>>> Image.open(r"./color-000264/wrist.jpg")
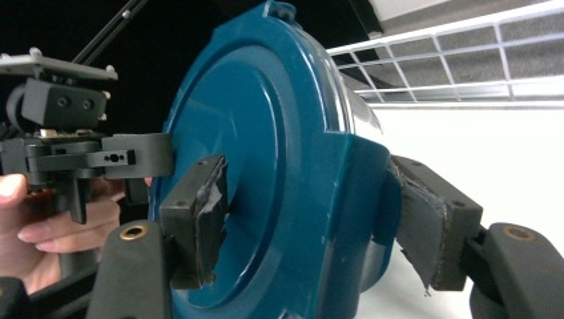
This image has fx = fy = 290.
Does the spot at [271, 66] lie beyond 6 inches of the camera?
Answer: no
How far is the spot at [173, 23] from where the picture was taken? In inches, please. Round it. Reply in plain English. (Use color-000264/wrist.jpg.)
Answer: By my estimate, the spot at [173, 23] is 43 inches from the camera.
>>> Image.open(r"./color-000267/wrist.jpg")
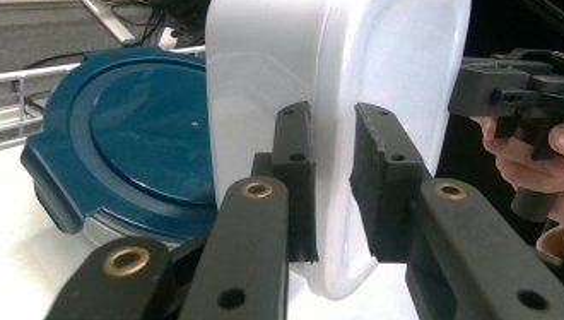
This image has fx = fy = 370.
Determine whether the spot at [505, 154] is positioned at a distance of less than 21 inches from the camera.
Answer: yes
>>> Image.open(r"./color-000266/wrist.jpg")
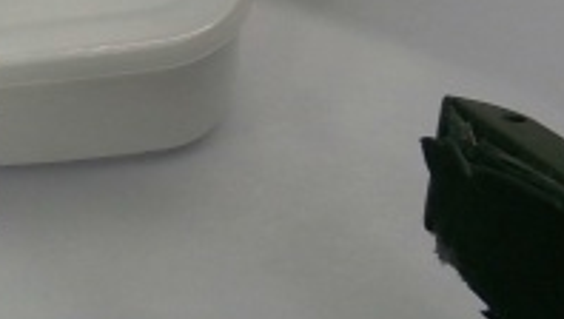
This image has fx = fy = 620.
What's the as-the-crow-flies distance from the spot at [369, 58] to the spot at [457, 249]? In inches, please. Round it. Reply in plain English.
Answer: Taking depth into account, the spot at [369, 58] and the spot at [457, 249] are 6 inches apart.
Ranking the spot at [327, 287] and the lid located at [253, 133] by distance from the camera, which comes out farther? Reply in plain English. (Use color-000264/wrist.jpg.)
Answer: Of the two, the spot at [327, 287] and the lid located at [253, 133], the farther is the lid located at [253, 133].
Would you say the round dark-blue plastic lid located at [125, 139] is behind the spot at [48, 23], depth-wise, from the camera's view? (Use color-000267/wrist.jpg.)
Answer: no
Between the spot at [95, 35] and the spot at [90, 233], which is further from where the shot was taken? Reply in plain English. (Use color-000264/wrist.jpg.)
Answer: Looking at the spot at [90, 233] and the spot at [95, 35], the one further back is the spot at [95, 35].
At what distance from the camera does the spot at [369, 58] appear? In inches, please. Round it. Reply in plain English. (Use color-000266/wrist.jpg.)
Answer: The spot at [369, 58] has a depth from the camera of 9 inches.
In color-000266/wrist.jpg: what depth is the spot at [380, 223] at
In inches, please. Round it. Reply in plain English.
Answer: In camera coordinates, the spot at [380, 223] has a depth of 8 inches.
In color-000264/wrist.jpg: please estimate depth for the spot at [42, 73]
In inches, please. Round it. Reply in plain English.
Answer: Looking through the camera, the spot at [42, 73] is about 8 inches away.
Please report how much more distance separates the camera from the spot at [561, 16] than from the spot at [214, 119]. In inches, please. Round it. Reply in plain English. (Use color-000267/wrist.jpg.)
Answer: The range offset of the spot at [561, 16] beyond the spot at [214, 119] is 30 inches.
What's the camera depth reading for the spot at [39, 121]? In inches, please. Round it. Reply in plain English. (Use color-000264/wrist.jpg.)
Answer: The spot at [39, 121] is at a depth of 8 inches.
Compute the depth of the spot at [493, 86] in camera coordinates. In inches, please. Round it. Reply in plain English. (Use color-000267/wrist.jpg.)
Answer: The spot at [493, 86] sits 7 inches from the camera.
